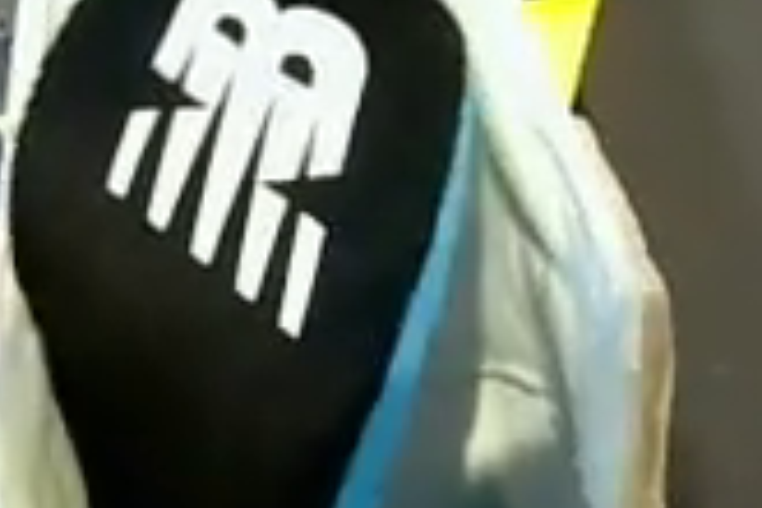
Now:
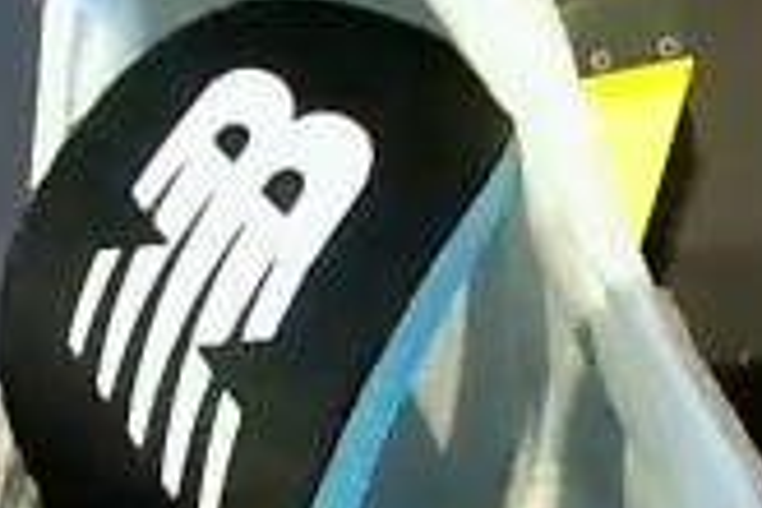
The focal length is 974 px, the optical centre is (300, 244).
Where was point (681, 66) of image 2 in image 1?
[592, 5]
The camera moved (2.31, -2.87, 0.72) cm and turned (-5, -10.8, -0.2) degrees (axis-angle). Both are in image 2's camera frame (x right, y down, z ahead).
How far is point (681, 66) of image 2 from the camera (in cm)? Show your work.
Match in image 1: (592, 5)
Lens distortion: too large to triangulate
Depth by eye ≈ 14.1 cm
